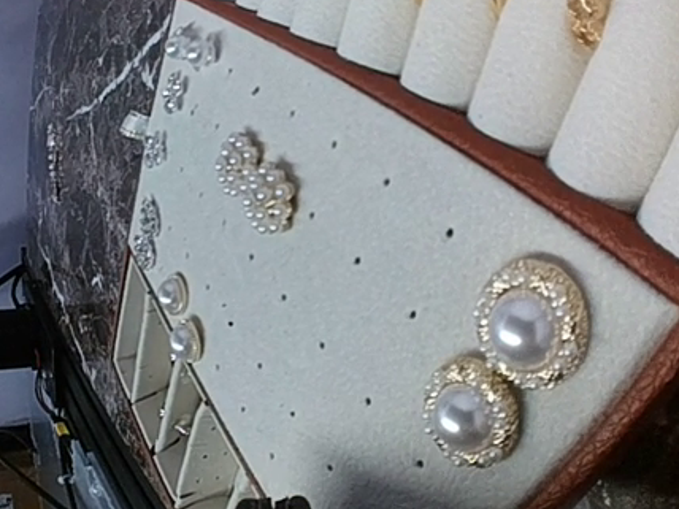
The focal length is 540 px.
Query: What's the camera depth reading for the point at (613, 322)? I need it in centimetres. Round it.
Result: 6 cm
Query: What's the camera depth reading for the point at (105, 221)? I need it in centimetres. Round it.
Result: 29 cm
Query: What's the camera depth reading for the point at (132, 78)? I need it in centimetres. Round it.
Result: 25 cm
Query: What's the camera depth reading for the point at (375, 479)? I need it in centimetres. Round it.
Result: 9 cm
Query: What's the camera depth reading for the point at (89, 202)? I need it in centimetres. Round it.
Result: 32 cm
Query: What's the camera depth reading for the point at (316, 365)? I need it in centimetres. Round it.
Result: 10 cm
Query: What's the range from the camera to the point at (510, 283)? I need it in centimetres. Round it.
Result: 6 cm
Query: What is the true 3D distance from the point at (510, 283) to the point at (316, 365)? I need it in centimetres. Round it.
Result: 5 cm
